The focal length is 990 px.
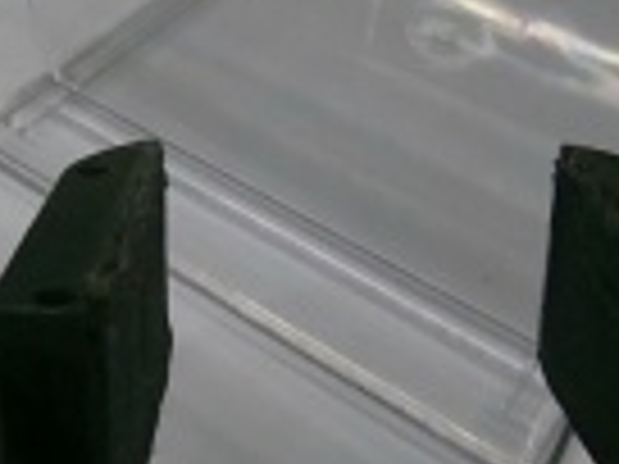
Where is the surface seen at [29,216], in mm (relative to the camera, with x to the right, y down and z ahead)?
(-64, -4, 225)

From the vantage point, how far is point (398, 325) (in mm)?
209

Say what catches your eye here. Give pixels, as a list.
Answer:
- box (339, 56)

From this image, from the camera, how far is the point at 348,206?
0.206 metres

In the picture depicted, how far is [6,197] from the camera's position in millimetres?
228

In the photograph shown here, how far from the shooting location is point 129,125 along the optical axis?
0.789 ft

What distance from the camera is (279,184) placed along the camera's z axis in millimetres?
217

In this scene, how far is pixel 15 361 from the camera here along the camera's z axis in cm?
7.4

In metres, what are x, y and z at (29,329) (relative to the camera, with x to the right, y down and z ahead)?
(-0.021, 0.007, 0.073)

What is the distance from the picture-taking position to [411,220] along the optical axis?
0.193 metres

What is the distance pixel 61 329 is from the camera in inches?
2.87
